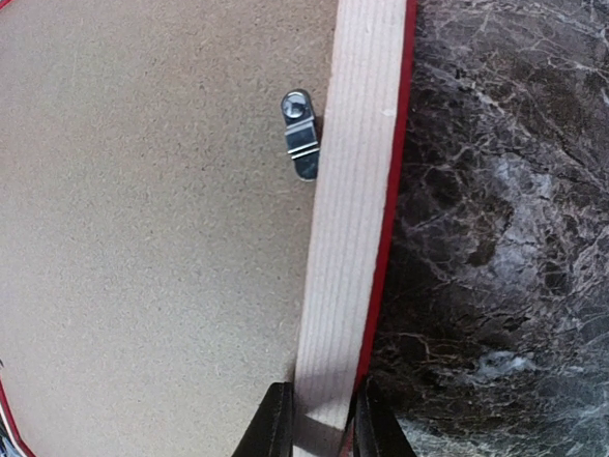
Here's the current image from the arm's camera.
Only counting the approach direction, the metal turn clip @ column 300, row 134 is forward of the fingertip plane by 1 in.
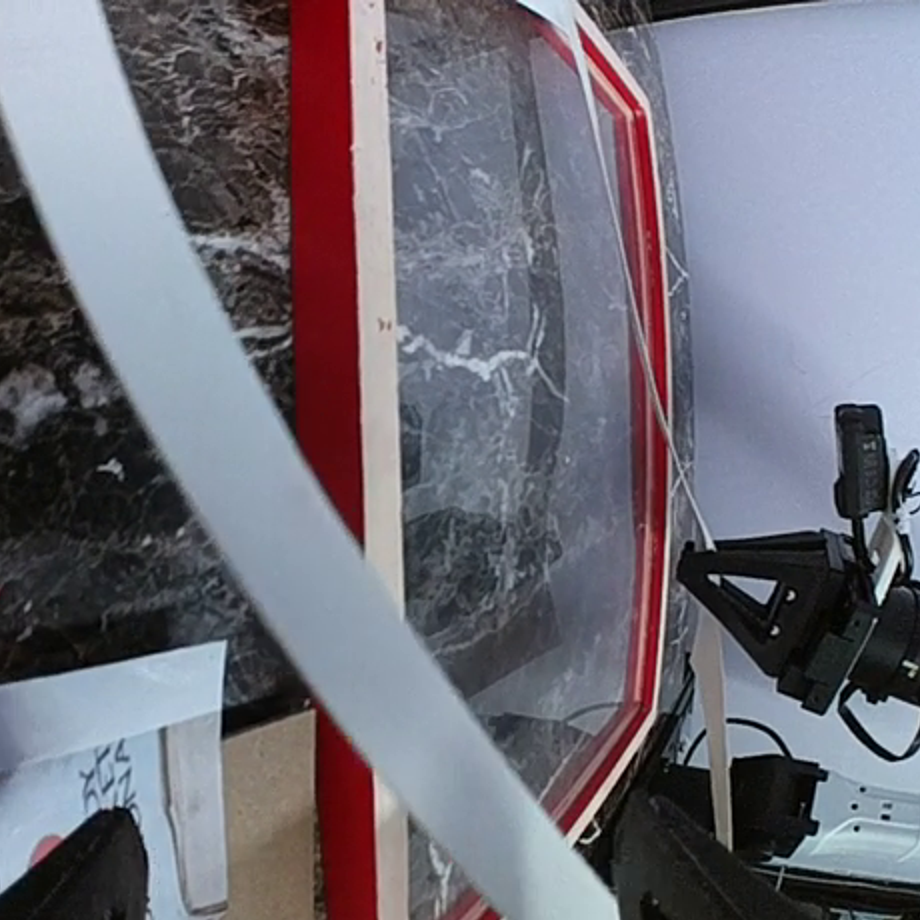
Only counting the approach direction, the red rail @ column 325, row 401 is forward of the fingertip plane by 4 in.
